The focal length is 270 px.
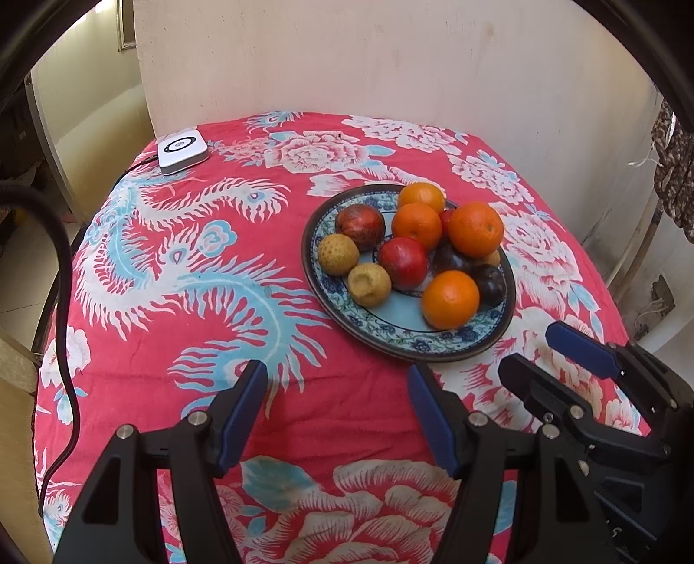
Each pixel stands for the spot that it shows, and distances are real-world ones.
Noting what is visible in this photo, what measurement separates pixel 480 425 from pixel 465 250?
0.104 metres

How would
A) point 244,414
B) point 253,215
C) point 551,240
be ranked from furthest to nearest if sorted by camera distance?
1. point 551,240
2. point 253,215
3. point 244,414

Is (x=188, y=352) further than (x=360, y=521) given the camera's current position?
Yes

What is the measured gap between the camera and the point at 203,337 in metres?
0.137

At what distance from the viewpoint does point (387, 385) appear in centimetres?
13.0

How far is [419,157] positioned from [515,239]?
0.152 m

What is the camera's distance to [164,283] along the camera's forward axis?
155 millimetres

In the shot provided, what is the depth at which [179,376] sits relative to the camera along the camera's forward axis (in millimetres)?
123

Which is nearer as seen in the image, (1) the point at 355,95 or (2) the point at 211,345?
(2) the point at 211,345

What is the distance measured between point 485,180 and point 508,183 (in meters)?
0.051

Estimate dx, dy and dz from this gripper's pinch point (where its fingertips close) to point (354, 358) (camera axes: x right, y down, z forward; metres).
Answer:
(0.010, -0.003, 0.006)

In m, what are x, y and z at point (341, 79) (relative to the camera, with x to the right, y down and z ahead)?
(0.008, -0.313, 0.288)

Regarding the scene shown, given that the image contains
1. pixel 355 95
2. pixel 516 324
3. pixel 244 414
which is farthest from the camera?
pixel 355 95

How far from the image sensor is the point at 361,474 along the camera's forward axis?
10.4 cm

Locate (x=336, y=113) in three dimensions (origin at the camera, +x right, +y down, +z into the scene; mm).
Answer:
(2, -279, 334)

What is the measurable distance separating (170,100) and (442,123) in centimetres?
43.7

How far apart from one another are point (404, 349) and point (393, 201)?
0.130 m

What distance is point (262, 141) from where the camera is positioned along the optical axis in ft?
0.895

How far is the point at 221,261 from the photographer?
167 mm

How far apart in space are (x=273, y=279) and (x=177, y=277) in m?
0.070

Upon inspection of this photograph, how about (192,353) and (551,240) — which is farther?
(551,240)

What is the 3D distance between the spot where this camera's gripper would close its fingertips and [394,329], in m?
0.039

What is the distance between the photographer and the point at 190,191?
0.212 meters

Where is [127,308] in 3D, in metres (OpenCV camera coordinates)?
(-0.142, 0.008, 0.141)

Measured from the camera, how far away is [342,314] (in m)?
0.138

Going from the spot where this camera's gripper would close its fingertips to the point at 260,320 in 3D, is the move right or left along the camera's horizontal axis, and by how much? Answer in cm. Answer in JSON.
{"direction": "left", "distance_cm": 4.2}

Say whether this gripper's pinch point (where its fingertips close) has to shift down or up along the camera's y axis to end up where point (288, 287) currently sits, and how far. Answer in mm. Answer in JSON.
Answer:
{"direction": "up", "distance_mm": 41}
